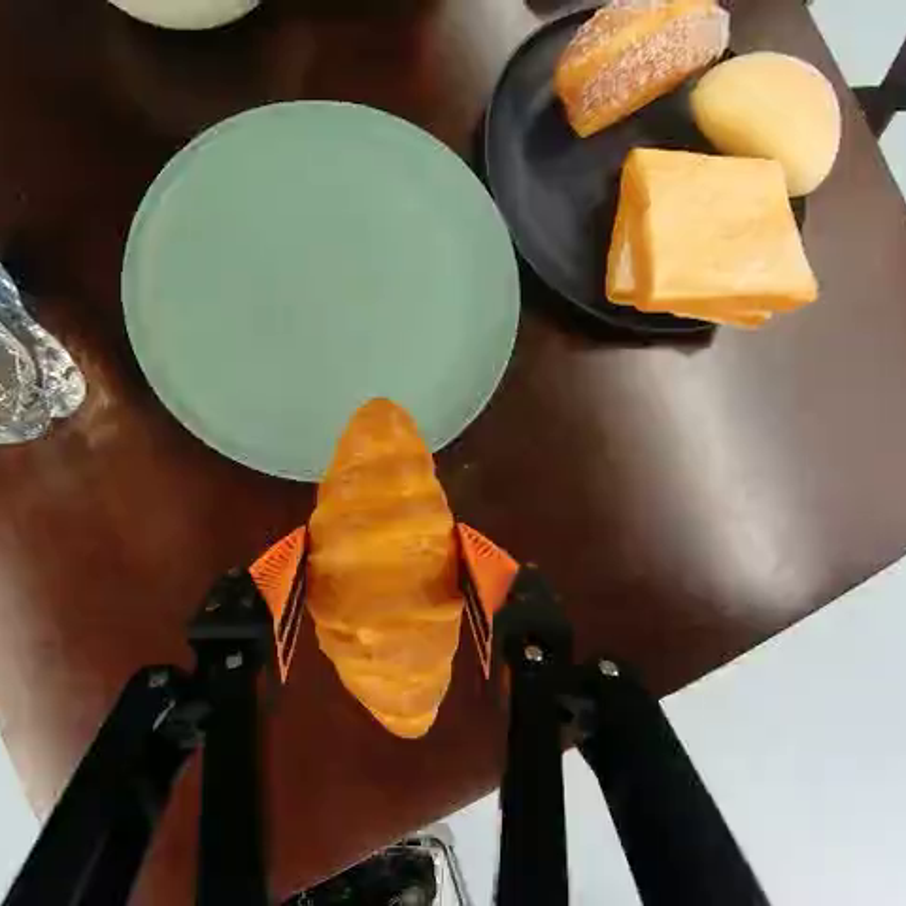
What would a ruler say the pale round bun @ (767, 116) is, lengthwise (meters)?
Answer:
0.105 m
Distance from camera: which is greater, the croissant @ (387, 576) or the pale round bun @ (767, 116)?
Answer:
the pale round bun
What's the range from the camera to the green plate @ (318, 284) (meters)?
Answer:
0.305 m
